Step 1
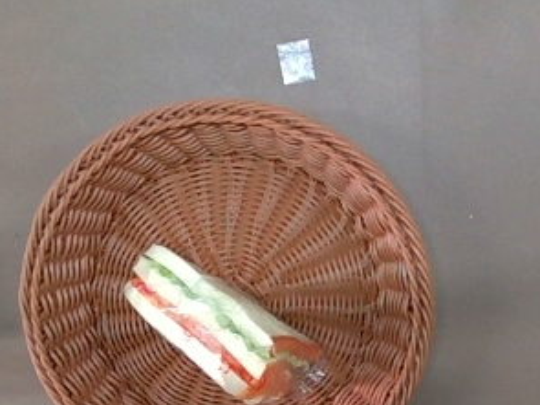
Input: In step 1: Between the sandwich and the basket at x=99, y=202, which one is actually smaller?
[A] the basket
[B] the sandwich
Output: [B] the sandwich
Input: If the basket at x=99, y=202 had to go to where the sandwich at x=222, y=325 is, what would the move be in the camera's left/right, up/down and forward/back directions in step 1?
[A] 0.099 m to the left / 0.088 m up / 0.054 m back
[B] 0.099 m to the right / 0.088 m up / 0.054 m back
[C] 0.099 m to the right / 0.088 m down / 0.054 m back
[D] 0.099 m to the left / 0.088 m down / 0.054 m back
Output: [C] 0.099 m to the right / 0.088 m down / 0.054 m back
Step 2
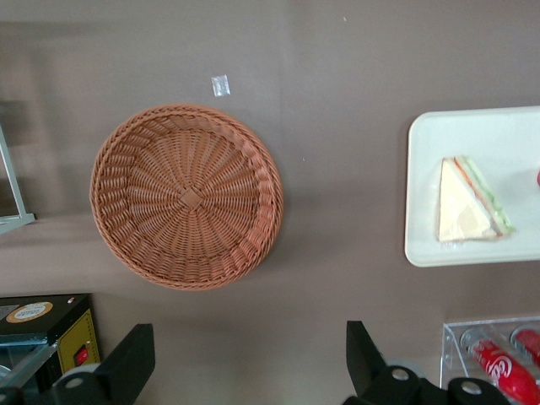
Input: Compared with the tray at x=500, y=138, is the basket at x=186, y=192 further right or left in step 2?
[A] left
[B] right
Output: [A] left
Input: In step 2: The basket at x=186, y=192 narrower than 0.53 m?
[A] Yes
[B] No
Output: [A] Yes
